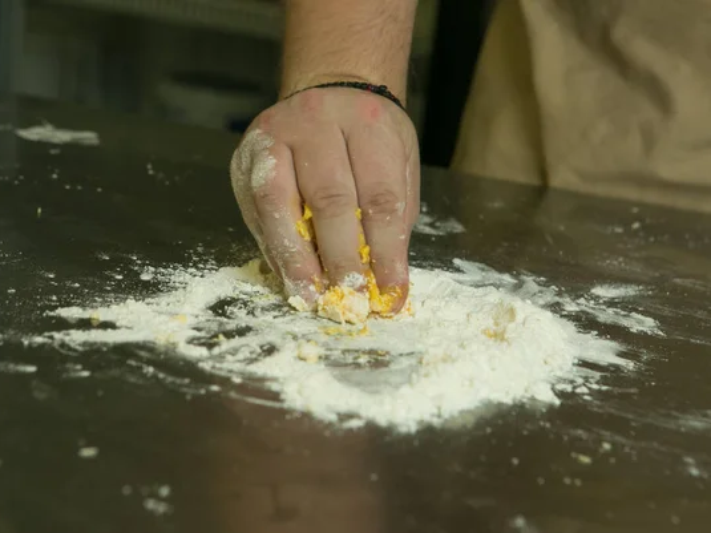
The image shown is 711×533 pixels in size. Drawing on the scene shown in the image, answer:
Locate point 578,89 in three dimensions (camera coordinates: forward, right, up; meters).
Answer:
(1.23, 0.30, 0.23)

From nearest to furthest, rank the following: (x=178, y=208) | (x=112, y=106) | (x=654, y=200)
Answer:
(x=178, y=208) < (x=654, y=200) < (x=112, y=106)

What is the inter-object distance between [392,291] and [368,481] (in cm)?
25

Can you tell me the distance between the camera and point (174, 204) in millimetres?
946

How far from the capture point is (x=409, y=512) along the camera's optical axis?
0.40m

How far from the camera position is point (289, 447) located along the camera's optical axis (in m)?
0.45

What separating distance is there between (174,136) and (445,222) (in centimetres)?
52

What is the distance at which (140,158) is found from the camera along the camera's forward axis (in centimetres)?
116

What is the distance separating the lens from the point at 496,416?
52cm

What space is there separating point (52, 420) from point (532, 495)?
0.23m

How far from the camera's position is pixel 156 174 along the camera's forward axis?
1074 mm

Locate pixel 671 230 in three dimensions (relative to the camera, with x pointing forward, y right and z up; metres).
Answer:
(1.13, 0.38, 0.04)

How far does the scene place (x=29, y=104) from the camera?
1458 mm

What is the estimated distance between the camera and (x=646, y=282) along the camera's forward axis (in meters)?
0.89

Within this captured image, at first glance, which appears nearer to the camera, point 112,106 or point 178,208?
point 178,208

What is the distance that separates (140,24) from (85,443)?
2.70 m

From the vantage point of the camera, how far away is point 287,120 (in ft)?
2.23

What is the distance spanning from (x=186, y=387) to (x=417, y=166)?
0.99 ft

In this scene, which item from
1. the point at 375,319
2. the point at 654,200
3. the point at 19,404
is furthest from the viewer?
the point at 654,200

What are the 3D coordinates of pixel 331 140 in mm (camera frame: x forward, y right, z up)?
(662, -17, 91)

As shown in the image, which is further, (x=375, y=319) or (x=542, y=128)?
(x=542, y=128)

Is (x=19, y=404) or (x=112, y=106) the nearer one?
(x=19, y=404)

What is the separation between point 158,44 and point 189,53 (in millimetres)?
100
